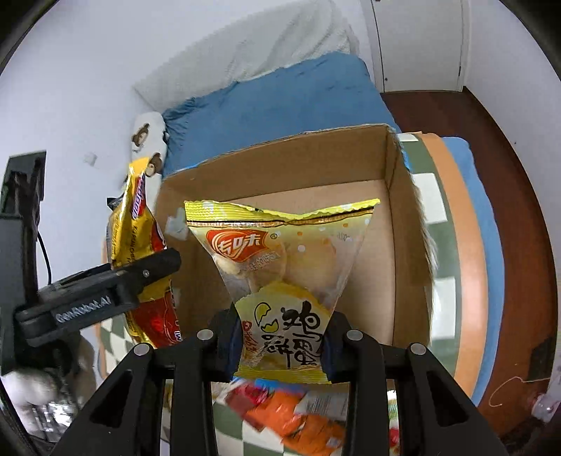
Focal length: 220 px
(1) Can you tell how far the point at 149,353 is from the camera (m)? Return JSON.
Solution: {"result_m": 0.060}
(2) Give the pixel coordinates of a small yellow egg pastry bag. Return JSON.
Solution: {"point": [281, 277]}
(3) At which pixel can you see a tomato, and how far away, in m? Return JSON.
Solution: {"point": null, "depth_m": null}
